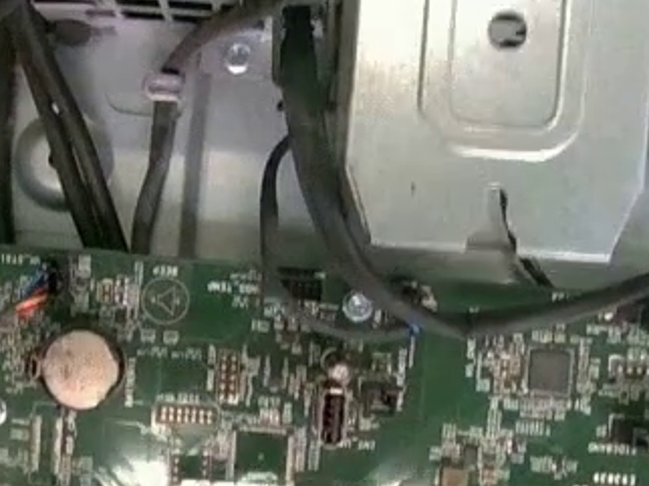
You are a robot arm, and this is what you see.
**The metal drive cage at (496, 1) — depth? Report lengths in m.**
around 0.127 metres

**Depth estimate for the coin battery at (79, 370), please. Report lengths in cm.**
around 20.5 centimetres

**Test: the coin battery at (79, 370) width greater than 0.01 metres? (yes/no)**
yes

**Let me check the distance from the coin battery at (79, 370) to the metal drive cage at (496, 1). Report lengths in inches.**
around 5.3 inches

